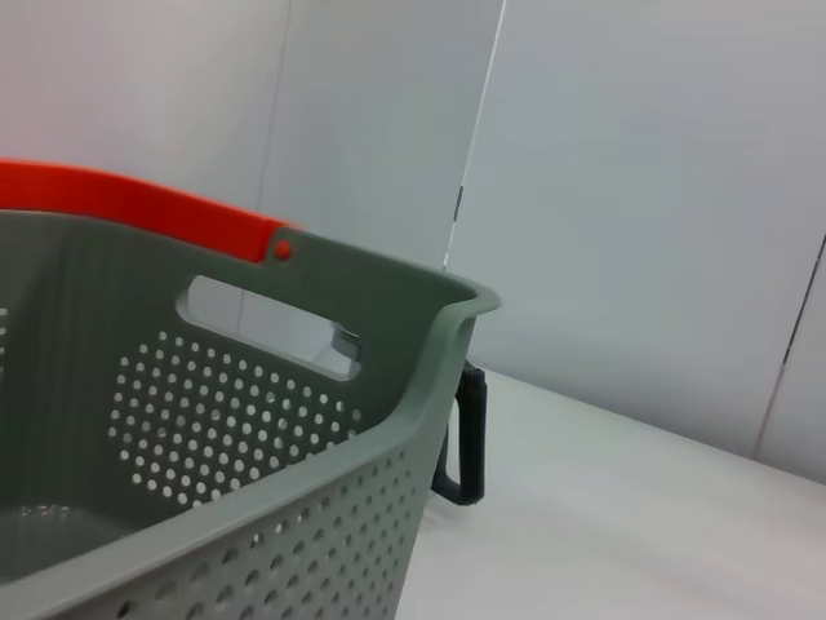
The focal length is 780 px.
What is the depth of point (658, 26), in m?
0.835
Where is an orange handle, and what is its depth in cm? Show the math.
Position in the image: (143, 208)
Opposite edges: (136, 227), (146, 181)
Span in pixels = sqrt((146 - 136)^2 + (227 - 181)^2) = 47 px
True span: about 2.4 cm
Distance = focal length * true span / span in pixels = 780 * 2.4 / 47 = 39.8 cm
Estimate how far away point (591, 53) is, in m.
0.865
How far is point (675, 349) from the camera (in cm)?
86.9
